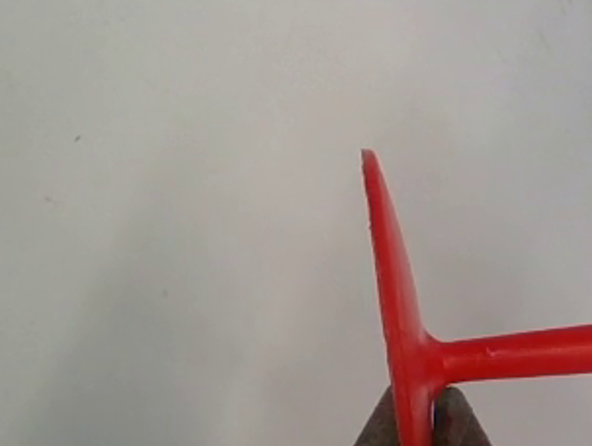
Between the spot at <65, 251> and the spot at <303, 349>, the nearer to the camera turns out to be the spot at <65, 251>.
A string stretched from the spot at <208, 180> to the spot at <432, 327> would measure 6 inches.
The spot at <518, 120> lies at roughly 17 inches from the camera.
